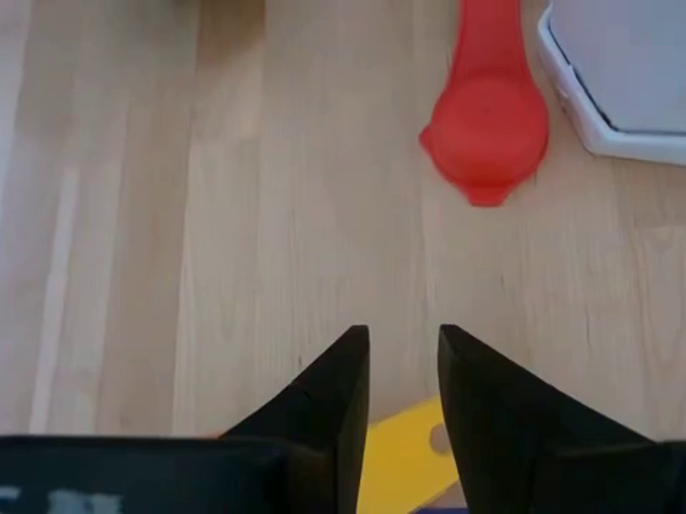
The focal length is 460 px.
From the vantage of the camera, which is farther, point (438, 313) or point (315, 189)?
point (315, 189)

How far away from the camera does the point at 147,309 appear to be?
0.27m

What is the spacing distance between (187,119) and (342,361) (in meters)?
0.26

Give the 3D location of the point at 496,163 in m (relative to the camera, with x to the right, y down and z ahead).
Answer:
(0.074, -0.045, 0.220)

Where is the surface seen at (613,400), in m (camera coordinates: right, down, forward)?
(0.122, 0.065, 0.203)

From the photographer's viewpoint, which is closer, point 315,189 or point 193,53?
point 315,189

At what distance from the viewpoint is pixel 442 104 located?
9.06 inches

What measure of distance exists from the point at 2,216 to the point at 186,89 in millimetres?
153

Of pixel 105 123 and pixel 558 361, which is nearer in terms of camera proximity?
pixel 558 361

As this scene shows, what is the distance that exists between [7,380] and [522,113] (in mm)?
331

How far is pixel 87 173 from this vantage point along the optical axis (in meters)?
0.31

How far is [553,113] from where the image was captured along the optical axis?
0.24 meters

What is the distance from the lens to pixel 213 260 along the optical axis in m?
0.27

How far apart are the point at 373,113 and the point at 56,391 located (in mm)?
248

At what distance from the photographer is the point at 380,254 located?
24.6 centimetres

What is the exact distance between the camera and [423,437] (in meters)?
0.17

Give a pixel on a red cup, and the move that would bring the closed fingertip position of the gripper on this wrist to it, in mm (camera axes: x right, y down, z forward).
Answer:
[483,120], offset (53, -85, 108)

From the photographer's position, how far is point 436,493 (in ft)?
0.54
